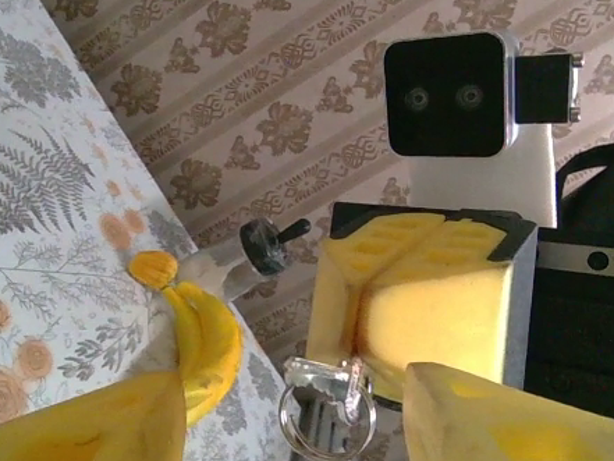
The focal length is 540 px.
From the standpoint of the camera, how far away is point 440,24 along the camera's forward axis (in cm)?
60.7

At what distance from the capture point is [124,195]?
56.1cm

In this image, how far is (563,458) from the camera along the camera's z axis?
0.07 metres

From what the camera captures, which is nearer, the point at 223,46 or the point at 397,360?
the point at 397,360

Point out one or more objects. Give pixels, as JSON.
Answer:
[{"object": "key", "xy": [326, 376]}]

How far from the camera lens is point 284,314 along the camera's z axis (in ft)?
2.37

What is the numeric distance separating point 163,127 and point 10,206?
0.30 m

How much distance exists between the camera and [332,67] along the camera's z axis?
2.077 ft

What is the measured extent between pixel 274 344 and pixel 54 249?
37.2 cm

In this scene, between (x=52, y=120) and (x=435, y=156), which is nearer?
(x=435, y=156)

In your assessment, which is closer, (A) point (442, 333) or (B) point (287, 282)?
(A) point (442, 333)

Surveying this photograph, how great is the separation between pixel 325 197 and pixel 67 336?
1.192 feet

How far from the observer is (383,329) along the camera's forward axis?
0.383 feet

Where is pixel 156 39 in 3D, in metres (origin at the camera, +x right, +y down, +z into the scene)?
(-0.187, -0.236, 0.650)

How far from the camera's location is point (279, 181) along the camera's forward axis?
0.68m

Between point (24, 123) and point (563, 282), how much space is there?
454mm

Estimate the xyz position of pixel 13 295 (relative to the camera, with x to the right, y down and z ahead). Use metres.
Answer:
(-0.202, 0.045, 0.366)

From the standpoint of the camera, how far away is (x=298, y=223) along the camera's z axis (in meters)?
0.55
